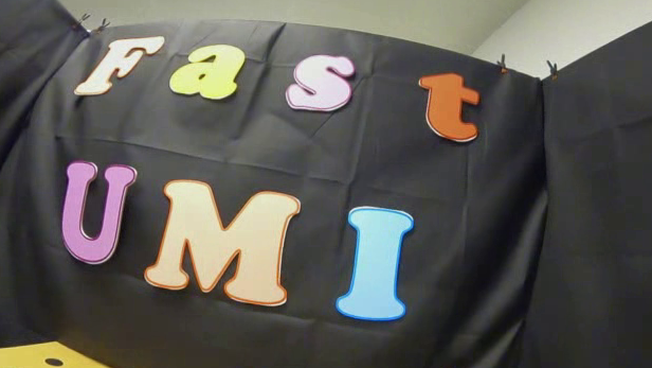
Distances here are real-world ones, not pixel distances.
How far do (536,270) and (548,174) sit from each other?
356mm

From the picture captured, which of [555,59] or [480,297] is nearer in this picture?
[480,297]

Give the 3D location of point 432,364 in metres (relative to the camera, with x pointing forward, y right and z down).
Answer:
(0.740, 0.276, 0.530)

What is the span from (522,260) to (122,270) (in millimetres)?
1120

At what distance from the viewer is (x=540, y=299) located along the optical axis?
2.487ft

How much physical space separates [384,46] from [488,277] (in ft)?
3.038

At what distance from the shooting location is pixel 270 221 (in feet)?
2.813

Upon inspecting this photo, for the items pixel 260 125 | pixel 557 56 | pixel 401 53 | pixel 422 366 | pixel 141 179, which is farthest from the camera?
pixel 557 56

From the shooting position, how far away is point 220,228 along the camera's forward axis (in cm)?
83.9

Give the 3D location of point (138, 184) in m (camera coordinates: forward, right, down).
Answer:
(0.851, -0.527, -0.018)

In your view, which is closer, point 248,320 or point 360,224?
point 248,320

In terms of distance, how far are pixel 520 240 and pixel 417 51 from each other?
2.627 ft

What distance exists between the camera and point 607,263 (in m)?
0.586

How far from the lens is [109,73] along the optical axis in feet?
3.278

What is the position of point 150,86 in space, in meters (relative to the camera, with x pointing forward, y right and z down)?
(0.984, -0.583, -0.385)

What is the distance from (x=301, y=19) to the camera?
8.011ft

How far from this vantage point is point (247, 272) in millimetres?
804

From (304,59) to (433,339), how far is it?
1.033 m

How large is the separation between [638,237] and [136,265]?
4.110 feet

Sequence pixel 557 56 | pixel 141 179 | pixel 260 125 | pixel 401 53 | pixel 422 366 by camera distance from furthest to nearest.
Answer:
pixel 557 56
pixel 401 53
pixel 260 125
pixel 141 179
pixel 422 366

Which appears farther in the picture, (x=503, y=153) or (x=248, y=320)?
(x=503, y=153)

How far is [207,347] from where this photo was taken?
725 mm

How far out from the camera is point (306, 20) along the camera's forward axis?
2.448 metres
